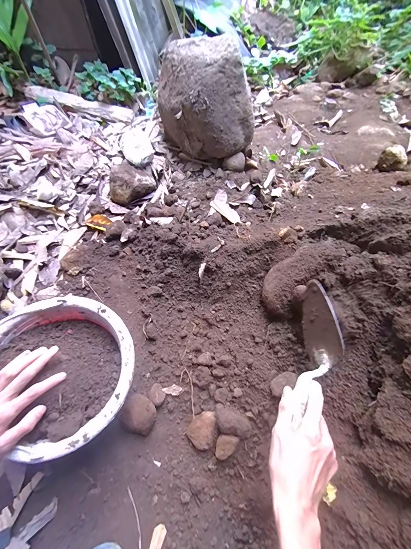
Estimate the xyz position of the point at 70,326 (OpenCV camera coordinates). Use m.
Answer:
(-0.270, 0.104, 0.478)

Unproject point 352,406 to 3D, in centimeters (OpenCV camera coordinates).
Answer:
(25.7, 23.2, 42.0)

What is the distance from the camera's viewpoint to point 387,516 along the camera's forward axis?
0.349 m

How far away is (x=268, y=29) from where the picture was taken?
113.3 centimetres

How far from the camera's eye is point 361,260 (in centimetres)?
42.9

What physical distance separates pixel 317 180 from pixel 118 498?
3.025ft

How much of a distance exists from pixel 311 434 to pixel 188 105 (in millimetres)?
787

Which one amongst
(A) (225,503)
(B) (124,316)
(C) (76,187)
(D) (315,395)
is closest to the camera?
(D) (315,395)

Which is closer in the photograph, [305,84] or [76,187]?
[76,187]

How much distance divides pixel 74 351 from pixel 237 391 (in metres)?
0.325

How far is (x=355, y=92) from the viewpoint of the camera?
94.8 cm

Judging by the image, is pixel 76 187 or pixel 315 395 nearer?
pixel 315 395

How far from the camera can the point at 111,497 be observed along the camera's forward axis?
450 mm

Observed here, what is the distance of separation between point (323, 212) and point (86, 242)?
0.628 meters

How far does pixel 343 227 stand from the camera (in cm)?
48.8

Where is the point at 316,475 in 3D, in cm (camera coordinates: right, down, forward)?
(13.9, 25.1, 30.1)

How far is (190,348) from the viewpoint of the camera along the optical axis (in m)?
0.558

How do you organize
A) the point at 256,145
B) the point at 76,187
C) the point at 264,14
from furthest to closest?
the point at 264,14 → the point at 256,145 → the point at 76,187

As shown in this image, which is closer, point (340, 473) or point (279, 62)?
point (340, 473)

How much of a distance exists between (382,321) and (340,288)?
8.2cm

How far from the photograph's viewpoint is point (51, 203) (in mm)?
716

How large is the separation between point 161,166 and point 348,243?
2.102ft

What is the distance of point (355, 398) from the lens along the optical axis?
0.421m
